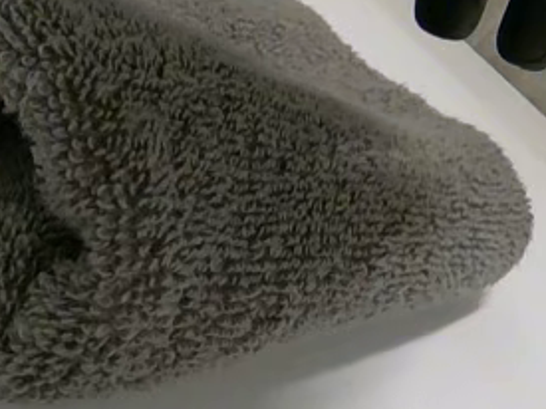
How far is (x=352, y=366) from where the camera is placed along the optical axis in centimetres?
35.4

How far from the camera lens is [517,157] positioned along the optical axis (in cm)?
58.1

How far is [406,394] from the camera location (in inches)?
14.11

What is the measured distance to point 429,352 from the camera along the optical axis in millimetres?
386

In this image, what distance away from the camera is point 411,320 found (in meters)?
0.395

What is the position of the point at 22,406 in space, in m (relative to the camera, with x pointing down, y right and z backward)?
(0.070, -0.087, -0.265)

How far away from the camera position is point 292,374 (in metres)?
0.333

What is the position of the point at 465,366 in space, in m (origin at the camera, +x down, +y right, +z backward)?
(0.080, 0.095, -0.392)

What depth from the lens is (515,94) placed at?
26.36 inches

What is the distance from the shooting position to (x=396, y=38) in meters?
0.619

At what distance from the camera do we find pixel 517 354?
0.419m

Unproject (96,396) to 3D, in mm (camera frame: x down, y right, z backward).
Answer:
(70, -64, -278)
